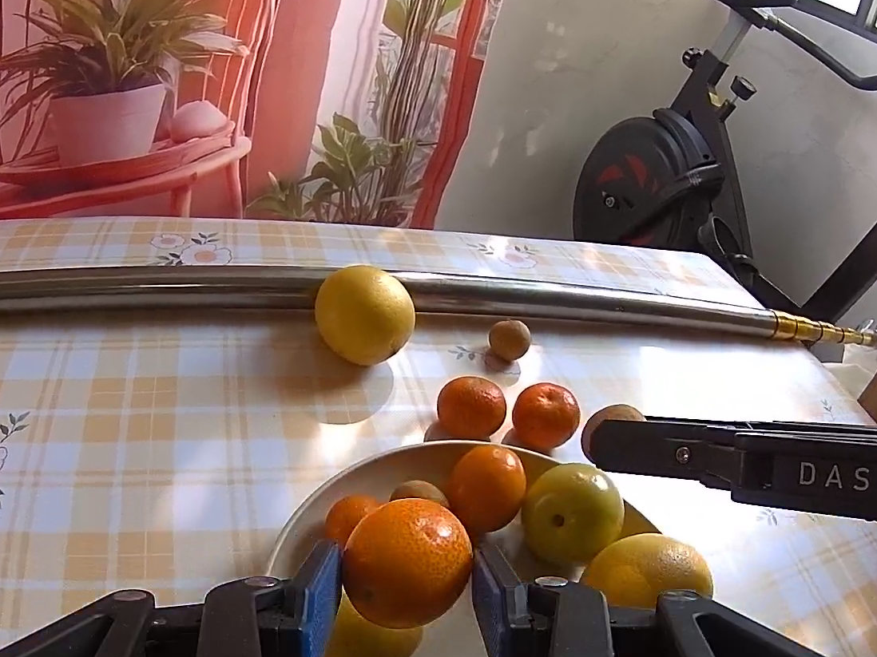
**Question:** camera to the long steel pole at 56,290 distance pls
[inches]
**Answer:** 12.6 inches

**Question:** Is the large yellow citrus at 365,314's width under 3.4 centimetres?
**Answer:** No

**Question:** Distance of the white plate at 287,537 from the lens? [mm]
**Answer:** 226 millimetres

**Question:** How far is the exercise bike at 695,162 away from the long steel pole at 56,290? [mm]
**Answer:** 1227 millimetres

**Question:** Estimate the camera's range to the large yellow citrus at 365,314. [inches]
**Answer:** 12.8 inches

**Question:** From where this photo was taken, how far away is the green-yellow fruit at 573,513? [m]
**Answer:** 0.251 metres

